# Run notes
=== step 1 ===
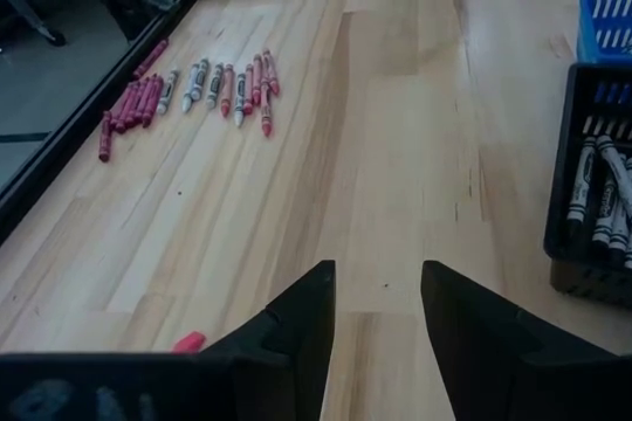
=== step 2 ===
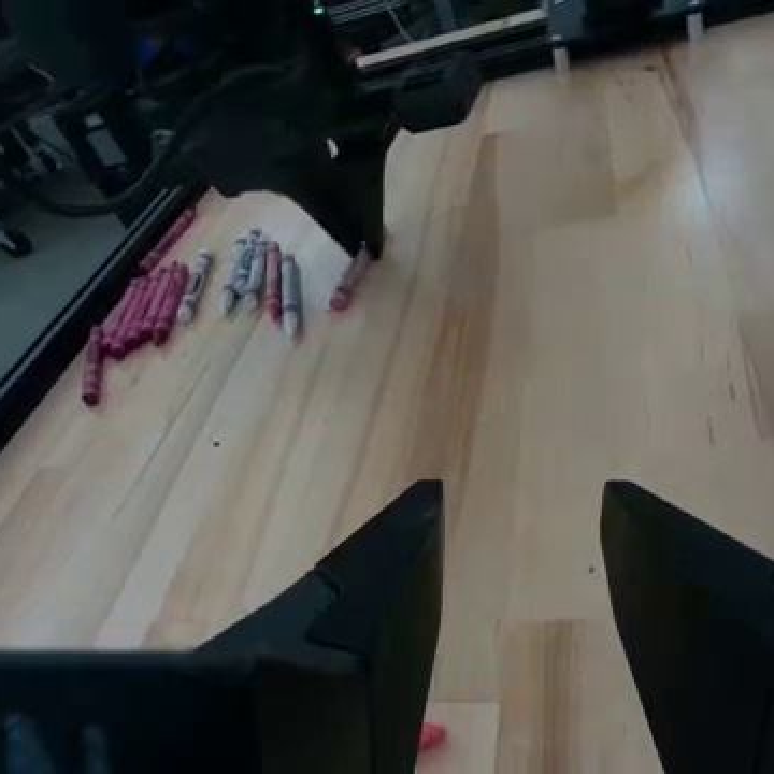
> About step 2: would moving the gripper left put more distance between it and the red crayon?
no
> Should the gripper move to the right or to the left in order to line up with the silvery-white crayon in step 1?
right
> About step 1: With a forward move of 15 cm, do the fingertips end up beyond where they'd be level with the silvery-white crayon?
yes
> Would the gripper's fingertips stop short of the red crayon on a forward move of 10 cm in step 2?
yes
